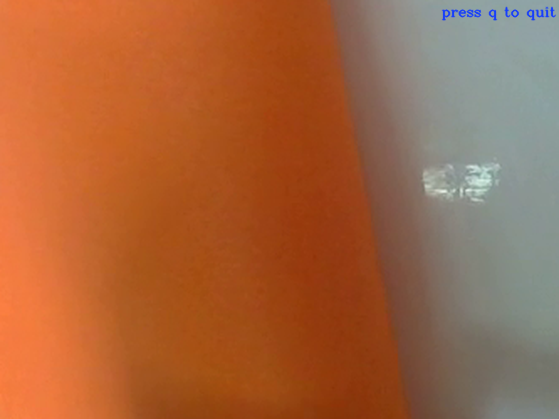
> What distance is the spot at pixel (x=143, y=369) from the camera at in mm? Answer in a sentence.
The estimated depth of the spot at pixel (x=143, y=369) from the camera is 95 millimetres.
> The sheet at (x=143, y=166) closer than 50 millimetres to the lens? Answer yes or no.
No.
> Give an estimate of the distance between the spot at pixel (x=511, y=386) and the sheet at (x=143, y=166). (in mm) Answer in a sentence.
Going straight from the spot at pixel (x=511, y=386) to the sheet at (x=143, y=166) covers 56 millimetres.
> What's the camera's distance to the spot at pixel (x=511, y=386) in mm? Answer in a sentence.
Seen from the camera, the spot at pixel (x=511, y=386) lies at a depth of 83 millimetres.
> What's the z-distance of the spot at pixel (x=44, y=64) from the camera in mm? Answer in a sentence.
From the viewpoint of this photo, the spot at pixel (x=44, y=64) is 97 millimetres away.
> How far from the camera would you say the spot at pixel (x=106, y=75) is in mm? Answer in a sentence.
The camera's distance to the spot at pixel (x=106, y=75) comes out to 90 millimetres.
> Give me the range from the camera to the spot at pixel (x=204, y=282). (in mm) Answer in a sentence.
Seen from the camera, the spot at pixel (x=204, y=282) lies at a depth of 85 millimetres.
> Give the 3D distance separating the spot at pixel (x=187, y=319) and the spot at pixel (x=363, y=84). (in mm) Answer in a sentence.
From the spot at pixel (x=187, y=319) to the spot at pixel (x=363, y=84) it is 38 millimetres.
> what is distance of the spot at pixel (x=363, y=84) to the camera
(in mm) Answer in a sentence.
Measured from the camera, the spot at pixel (x=363, y=84) is 86 millimetres away.
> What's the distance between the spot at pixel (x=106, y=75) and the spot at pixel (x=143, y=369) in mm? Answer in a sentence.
The distance of the spot at pixel (x=106, y=75) from the spot at pixel (x=143, y=369) is about 41 millimetres.
